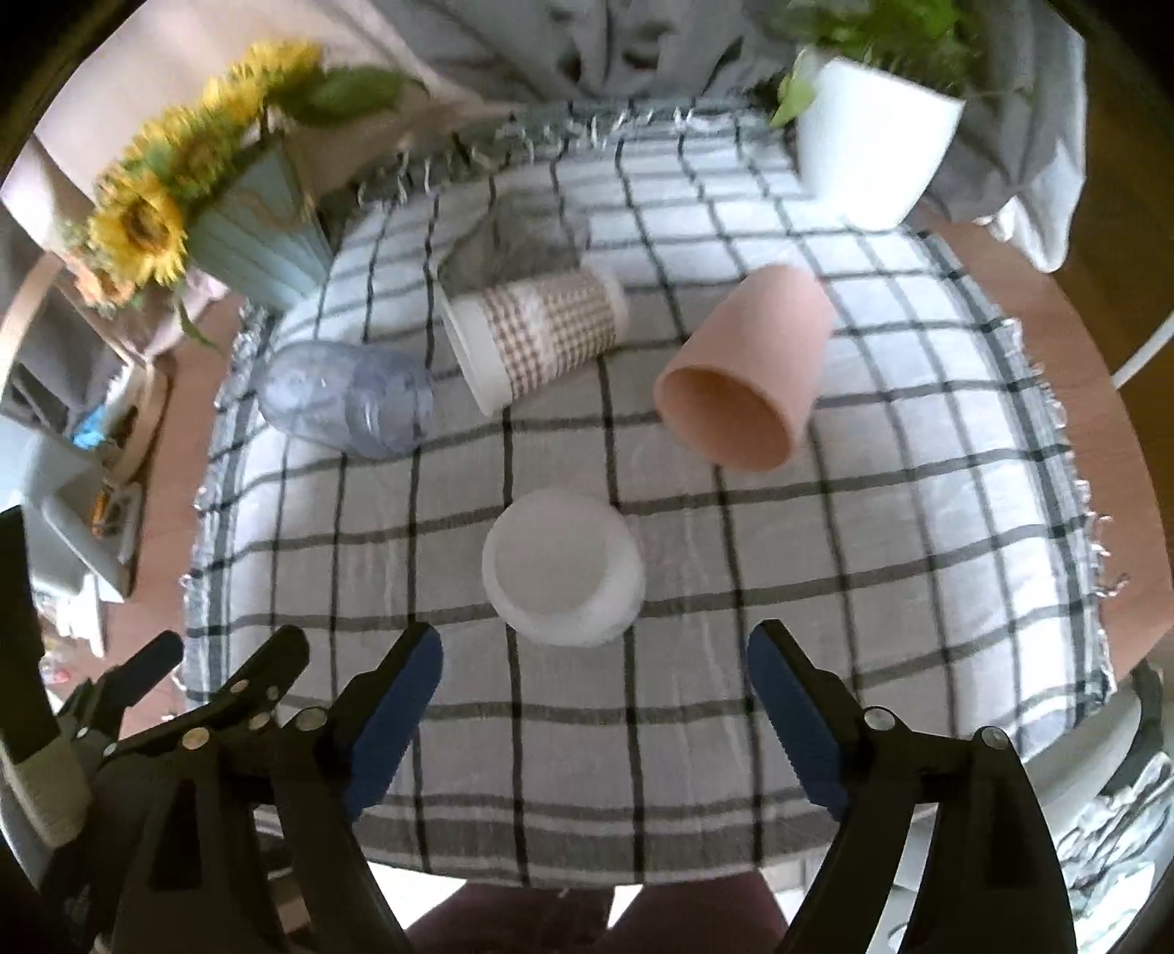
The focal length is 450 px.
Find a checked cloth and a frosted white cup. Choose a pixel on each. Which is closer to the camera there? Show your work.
Checked cloth: pixel (919, 548), depth ~ 20.6 cm
Frosted white cup: pixel (560, 558), depth ~ 17.1 cm
Comparison: 17.1 < 20.6
Closer: frosted white cup
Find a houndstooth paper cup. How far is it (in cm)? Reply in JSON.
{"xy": [515, 336], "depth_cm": 21.5}
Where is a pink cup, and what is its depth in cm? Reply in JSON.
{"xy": [719, 412], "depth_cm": 23.8}
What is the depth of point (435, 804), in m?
0.200
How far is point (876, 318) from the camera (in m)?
0.257
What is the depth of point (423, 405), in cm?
26.2
